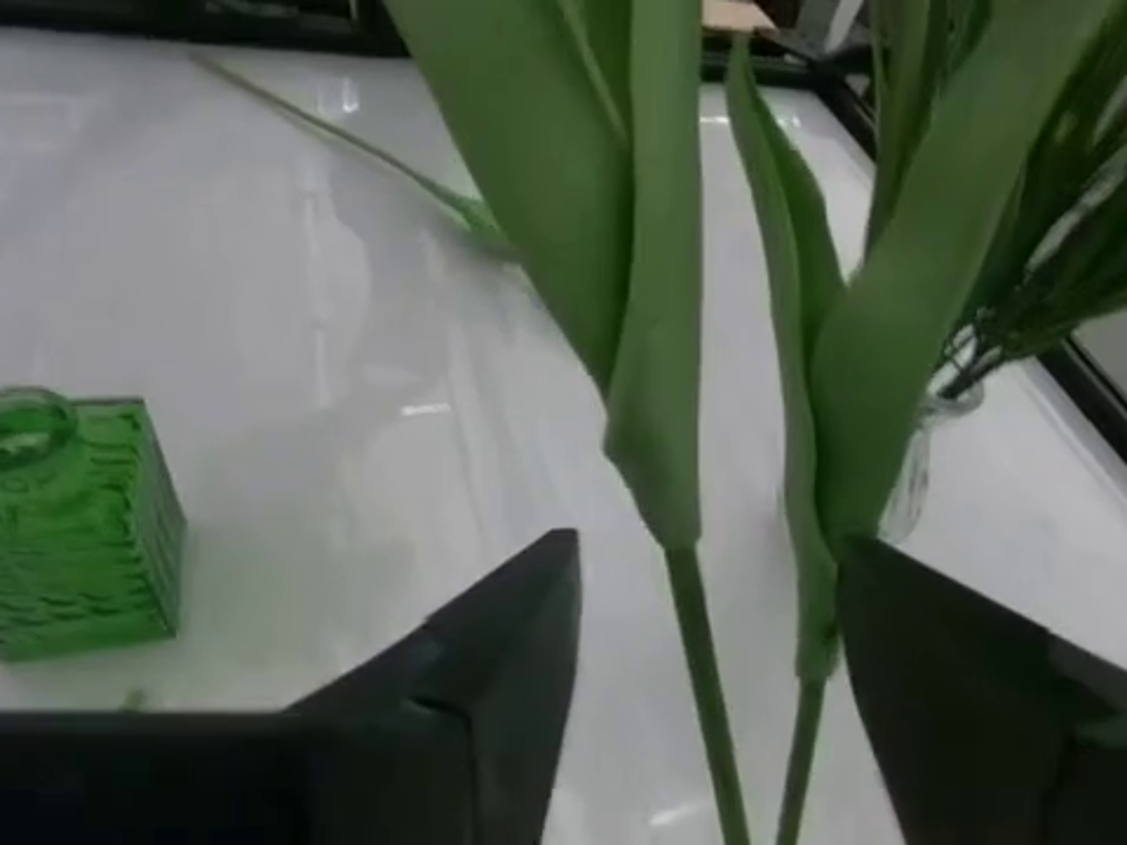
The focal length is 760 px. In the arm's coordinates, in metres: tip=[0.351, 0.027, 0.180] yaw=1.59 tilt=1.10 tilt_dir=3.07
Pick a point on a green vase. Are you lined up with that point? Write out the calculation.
Green vase: pixel (41, 526)
Going straight down, the gripper lands: below the picture
Offset right in the picture ≈ -0.159 m
Offset up in the picture ≈ 0.058 m
Picture right, in the arm's axes = (cos(yaw), sin(yaw)) = (cos(1.59), sin(1.59)) = (-0.019, 1.000)
Picture up, in the arm's axes = (-sin(yaw), cos(yaw)) = (-1.000, -0.019)
Move = offset right × picture right + offset up × picture up = -0.159 × (-0.019, 1.000) + 0.058 × (-1.000, -0.019) = (-0.055, -0.160) m
New position = tip + move = (0.351, 0.027) + (-0.055, -0.160) = (0.296, -0.133) m
Distance to move = √((-0.055)² + (-0.160)²) = 0.169 m
Lined up (within 0.02 m)? 0.169 ≥ 0.02, so no
